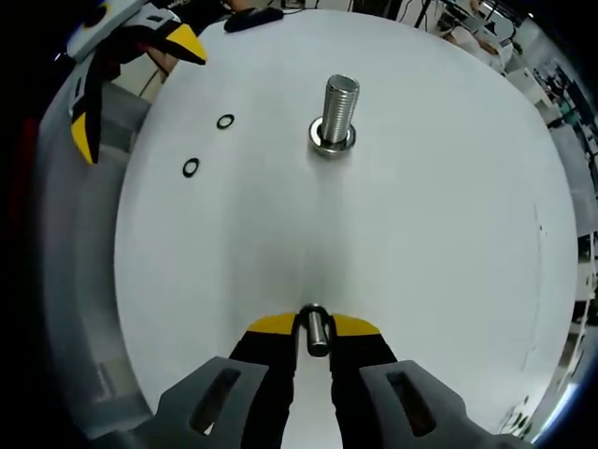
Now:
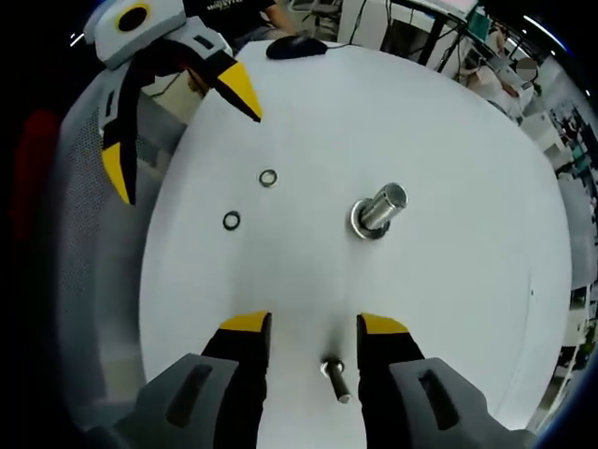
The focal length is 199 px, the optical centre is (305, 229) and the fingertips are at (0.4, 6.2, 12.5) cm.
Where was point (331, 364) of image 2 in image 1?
[308, 313]
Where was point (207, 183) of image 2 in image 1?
[169, 142]
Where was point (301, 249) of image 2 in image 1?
[260, 178]
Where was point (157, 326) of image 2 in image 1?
[133, 302]
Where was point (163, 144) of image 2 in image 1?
[131, 126]
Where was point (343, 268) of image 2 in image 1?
[310, 192]
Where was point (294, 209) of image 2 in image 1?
[252, 141]
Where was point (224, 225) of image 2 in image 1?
[183, 173]
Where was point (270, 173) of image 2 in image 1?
[227, 117]
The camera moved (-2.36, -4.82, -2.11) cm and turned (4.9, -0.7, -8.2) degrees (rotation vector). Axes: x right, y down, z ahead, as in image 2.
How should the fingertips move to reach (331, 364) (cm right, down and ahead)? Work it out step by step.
In image 1: (308, 313)
Lens distortion: too large to triangulate
Estimated depth ≈ 14.1 cm
Right of the camera ≈ 2.2 cm
Down from the camera ≈ 11.6 cm
From the fingertips = (right, down, depth) − fingertips = (2.2, 11.6, 14.1) − (0.4, 6.2, 12.5) = (1.8, 5.4, 1.6) cm
Between the fingers? no
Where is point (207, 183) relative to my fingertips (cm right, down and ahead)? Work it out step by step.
In image 1: (169, 142)
Lens distortion: too large to triangulate
Estimated depth ≈ 18.8 cm
Right of the camera ≈ -10.3 cm
Down from the camera ≈ -4.8 cm
From the fingertips = (right, down, depth) − fingertips = (-10.3, -4.8, 18.8) − (0.4, 6.2, 12.5) = (-10.7, -11.0, 6.3) cm
Between the fingers? no
